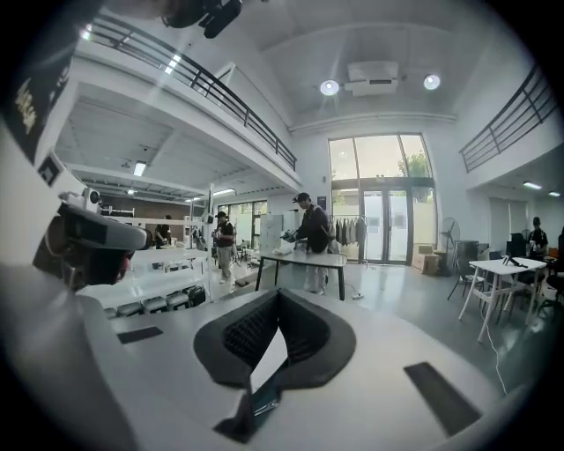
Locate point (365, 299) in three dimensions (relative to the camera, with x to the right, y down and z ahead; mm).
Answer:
(1322, 1203, 1656)

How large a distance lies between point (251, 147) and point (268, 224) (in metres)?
2.628

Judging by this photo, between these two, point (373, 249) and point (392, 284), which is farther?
point (373, 249)

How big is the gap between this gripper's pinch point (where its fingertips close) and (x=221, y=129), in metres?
2.264

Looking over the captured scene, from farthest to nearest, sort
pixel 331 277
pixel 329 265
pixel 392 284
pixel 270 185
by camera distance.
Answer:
pixel 270 185, pixel 331 277, pixel 392 284, pixel 329 265

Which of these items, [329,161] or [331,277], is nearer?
[331,277]

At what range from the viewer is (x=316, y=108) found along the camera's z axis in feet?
13.055

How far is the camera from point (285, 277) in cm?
291.5

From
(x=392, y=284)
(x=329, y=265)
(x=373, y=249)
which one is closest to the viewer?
(x=329, y=265)

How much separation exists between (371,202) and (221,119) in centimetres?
420.7

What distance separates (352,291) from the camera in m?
1.976

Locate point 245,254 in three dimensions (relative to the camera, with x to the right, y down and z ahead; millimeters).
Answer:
(-1337, 1263, 5024)

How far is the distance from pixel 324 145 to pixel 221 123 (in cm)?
362.5

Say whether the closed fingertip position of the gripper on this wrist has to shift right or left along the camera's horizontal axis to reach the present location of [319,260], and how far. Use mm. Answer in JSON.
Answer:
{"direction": "right", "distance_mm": 489}

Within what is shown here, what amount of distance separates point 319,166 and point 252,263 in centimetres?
404.1

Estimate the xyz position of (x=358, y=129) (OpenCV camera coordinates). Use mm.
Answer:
(2650, -3104, 3534)

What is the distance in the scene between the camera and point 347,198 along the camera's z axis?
152.03 inches

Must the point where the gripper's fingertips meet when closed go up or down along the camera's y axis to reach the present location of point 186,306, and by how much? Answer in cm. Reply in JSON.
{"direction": "down", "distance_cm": 108.8}

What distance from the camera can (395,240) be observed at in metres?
3.117

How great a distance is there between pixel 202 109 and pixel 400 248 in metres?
5.373

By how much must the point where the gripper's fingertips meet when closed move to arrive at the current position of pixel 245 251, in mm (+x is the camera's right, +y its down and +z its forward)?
(-1332, 1108, 4939)

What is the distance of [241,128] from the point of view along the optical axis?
183.7 cm

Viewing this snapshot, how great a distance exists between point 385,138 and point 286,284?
5.248m

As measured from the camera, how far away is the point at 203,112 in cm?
134.0

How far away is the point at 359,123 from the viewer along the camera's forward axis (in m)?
3.439

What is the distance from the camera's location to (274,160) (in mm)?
2765

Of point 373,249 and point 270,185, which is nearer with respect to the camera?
point 373,249
